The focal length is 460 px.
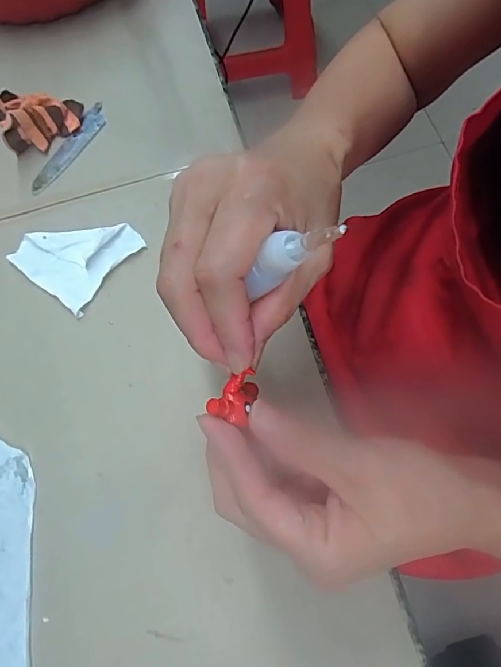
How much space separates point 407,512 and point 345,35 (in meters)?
1.378

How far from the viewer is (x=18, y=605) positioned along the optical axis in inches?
11.44

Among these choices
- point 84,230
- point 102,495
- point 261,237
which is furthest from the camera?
point 84,230

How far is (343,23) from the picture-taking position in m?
1.218

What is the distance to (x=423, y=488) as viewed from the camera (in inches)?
7.66

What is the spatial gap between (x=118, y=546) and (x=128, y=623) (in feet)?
0.149

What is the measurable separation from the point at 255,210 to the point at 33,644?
29.6 cm

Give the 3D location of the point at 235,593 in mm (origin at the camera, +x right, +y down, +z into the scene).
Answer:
(-9, 165, 290)

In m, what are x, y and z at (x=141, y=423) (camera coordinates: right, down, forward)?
(-0.081, 0.067, 0.338)

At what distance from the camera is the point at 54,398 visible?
0.332 metres

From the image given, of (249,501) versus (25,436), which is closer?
(249,501)

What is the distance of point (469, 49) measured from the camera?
310 millimetres

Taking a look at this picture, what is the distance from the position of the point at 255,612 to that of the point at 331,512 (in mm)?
141

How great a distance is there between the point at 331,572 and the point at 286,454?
49 mm

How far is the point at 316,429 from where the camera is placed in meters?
0.201

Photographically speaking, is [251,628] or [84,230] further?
[84,230]

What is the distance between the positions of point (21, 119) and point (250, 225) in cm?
31.9

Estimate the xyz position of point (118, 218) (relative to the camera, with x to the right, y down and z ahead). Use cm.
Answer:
(-11.0, -9.6, 38.0)

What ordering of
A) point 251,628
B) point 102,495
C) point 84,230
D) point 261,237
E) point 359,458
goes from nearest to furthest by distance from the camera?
point 261,237
point 359,458
point 251,628
point 102,495
point 84,230

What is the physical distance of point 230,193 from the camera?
173 millimetres

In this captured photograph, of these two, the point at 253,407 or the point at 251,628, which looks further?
the point at 251,628

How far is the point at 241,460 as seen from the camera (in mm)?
192

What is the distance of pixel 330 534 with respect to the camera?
18.7 cm
